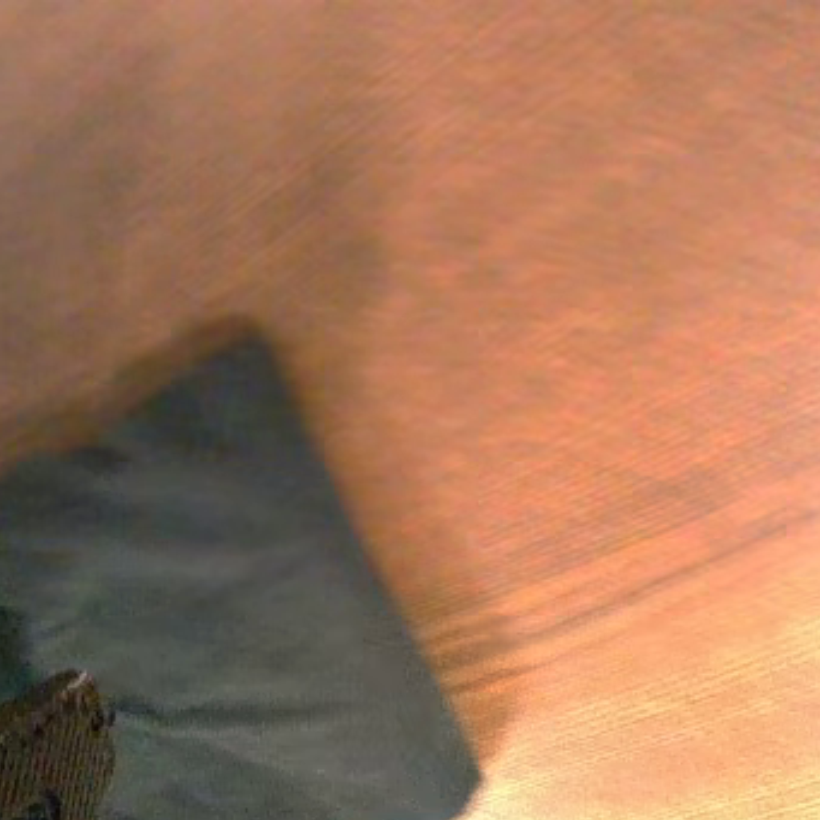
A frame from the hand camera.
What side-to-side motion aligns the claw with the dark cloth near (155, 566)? 13.3 cm to the left
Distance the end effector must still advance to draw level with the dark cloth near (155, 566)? 19.9 cm
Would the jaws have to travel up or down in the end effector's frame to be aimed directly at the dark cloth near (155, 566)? down
